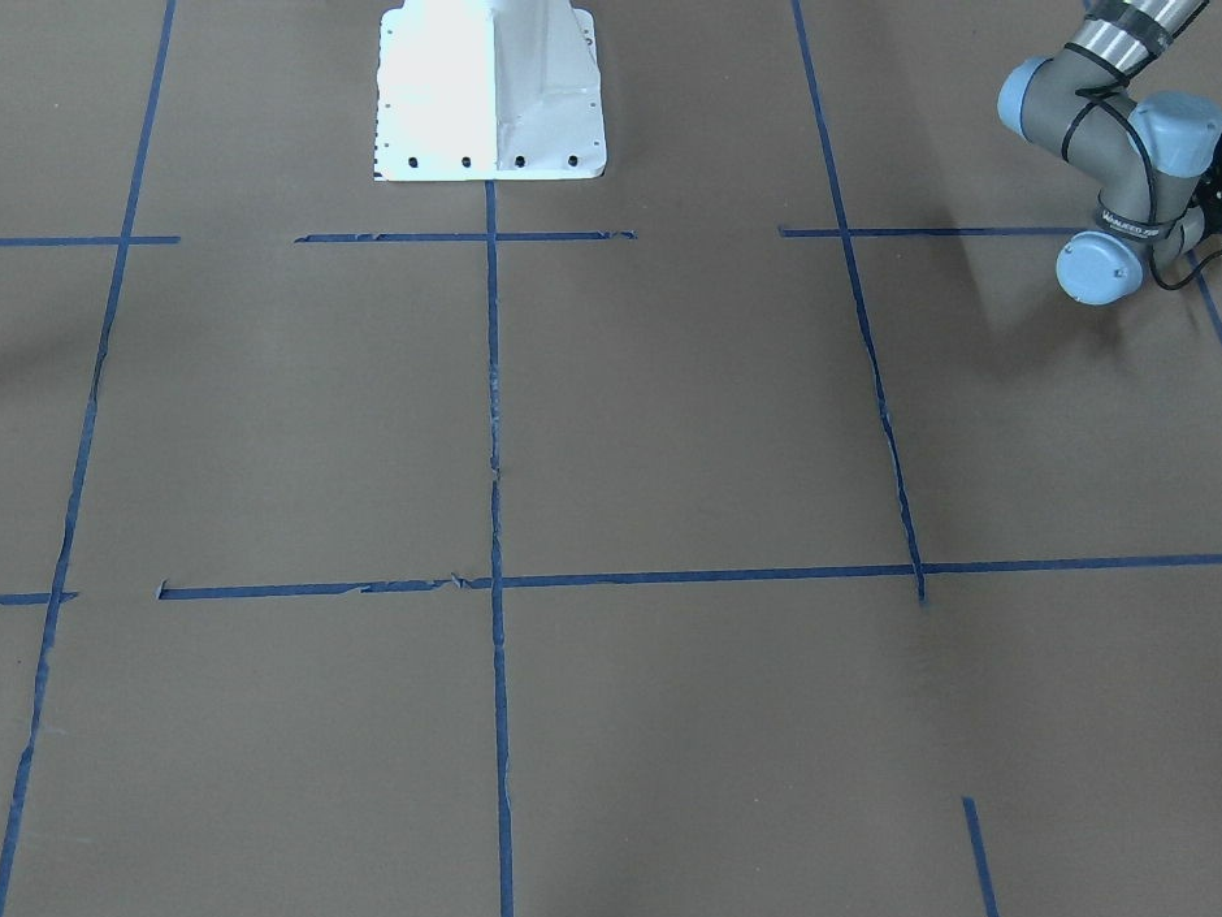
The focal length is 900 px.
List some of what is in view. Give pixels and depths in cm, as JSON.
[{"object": "white pedestal column", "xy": [471, 91], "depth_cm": 100.1}]
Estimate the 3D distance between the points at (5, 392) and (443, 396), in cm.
43.2
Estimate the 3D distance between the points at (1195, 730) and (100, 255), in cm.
117.4
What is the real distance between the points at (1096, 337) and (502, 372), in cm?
64.5
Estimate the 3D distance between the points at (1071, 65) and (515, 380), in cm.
63.4
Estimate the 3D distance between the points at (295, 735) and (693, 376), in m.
0.516
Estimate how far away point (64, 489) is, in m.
0.850
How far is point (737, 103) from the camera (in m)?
1.094
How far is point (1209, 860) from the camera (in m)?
0.756
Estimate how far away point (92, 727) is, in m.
0.762
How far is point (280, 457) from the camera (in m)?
0.881
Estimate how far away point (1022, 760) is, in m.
0.784
